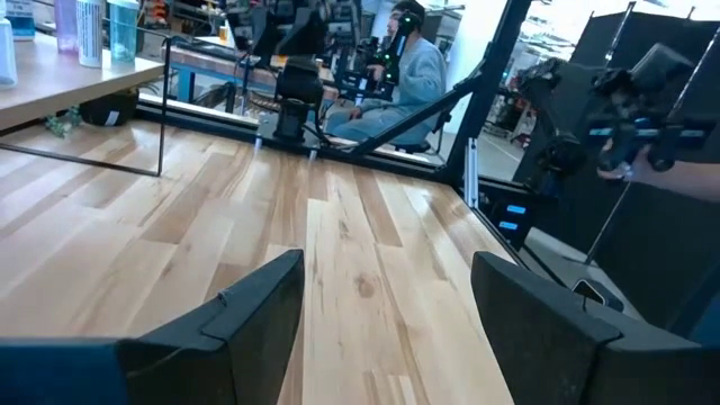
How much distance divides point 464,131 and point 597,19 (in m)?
2.353

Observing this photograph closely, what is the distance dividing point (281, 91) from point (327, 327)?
1.655ft

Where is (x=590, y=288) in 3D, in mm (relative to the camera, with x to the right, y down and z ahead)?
(259, 94, 411)

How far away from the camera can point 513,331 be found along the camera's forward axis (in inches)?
3.34

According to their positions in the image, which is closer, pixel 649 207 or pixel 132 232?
pixel 132 232

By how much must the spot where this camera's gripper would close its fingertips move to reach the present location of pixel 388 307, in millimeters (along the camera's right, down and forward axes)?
(17, 85, 266)

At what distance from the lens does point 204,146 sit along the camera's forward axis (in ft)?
2.074

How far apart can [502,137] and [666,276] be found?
5.381 ft

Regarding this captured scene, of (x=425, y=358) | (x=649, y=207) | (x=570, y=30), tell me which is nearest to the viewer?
(x=425, y=358)

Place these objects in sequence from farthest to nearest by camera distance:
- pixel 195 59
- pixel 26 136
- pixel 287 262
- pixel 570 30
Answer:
pixel 570 30 > pixel 195 59 > pixel 26 136 > pixel 287 262

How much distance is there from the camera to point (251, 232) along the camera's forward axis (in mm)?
430

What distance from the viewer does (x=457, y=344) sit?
1.155 feet

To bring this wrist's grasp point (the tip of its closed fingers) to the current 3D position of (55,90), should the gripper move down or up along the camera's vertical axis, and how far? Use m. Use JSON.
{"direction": "up", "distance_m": 0.100}

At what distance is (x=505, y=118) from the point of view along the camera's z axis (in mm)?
3373

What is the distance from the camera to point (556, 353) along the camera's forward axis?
71mm

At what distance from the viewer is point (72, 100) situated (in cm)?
26.5

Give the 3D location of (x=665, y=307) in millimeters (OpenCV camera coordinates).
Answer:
(1756, 589, 2089)

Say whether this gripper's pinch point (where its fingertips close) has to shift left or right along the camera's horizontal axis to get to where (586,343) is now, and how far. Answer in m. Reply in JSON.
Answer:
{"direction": "right", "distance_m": 0.029}

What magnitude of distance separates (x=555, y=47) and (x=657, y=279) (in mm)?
2004

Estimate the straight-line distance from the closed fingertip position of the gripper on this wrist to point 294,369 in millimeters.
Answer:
210

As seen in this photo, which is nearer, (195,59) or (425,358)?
(425,358)

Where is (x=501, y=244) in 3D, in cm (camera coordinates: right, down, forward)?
(22.6, 6.3, 59.3)

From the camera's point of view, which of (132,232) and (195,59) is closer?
(132,232)

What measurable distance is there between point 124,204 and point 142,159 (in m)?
0.141

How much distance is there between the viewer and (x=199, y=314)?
65 millimetres

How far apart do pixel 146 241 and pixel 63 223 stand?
0.080 metres

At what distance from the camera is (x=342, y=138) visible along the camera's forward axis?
2.622 feet
